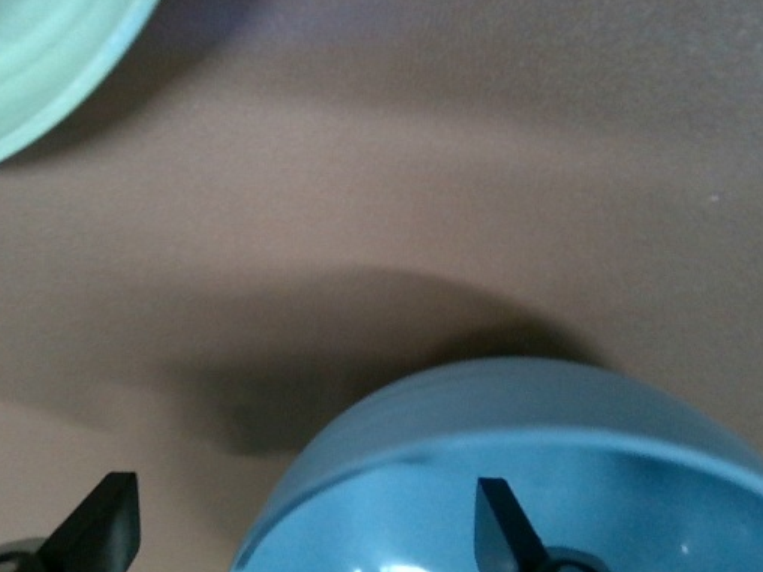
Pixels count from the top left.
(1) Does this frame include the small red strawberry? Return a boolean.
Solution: false
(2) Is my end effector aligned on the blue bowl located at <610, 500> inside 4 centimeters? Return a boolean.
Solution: false
